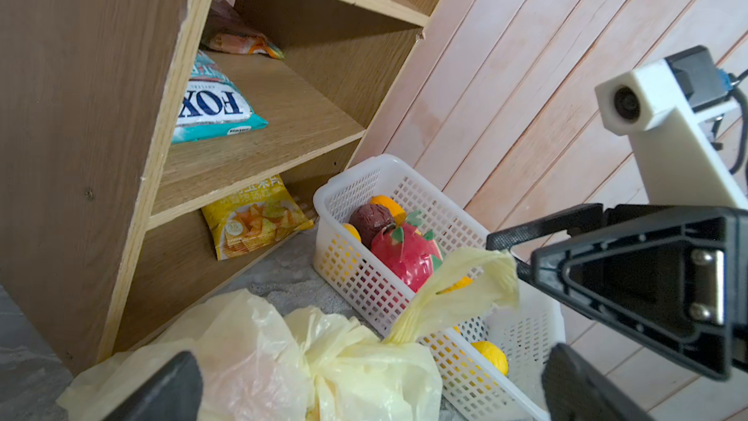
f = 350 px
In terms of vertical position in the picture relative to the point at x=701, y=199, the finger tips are further down.
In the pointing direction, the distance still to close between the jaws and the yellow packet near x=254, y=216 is 0.30 m.
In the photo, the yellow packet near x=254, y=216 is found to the left of the gripper.
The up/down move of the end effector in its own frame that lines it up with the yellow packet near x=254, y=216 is 0.16 m down.
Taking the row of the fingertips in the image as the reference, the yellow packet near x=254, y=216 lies above it.
